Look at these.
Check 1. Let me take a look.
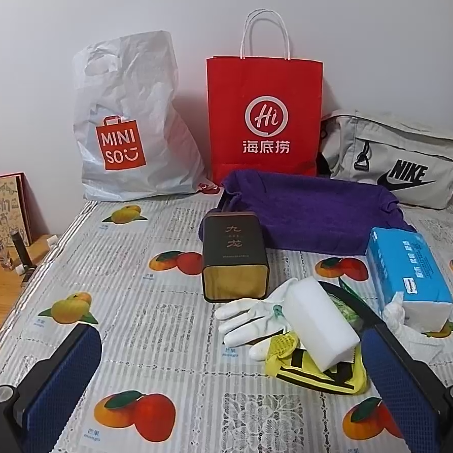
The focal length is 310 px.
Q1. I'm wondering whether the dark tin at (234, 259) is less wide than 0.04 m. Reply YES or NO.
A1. NO.

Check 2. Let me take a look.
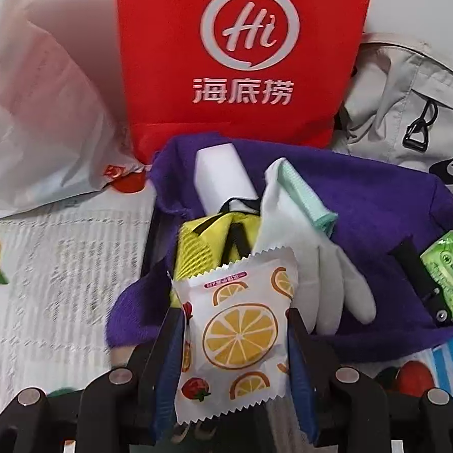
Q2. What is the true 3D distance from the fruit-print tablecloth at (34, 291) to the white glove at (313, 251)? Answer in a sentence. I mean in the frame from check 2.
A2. The actual distance between the fruit-print tablecloth at (34, 291) and the white glove at (313, 251) is close to 0.227 m.

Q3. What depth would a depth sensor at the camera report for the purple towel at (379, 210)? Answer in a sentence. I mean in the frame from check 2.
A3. The camera depth at the purple towel at (379, 210) is 0.323 m.

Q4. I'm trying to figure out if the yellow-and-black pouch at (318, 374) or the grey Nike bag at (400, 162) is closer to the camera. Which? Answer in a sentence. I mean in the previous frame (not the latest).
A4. Between the yellow-and-black pouch at (318, 374) and the grey Nike bag at (400, 162), the one closer to the camera is the yellow-and-black pouch.

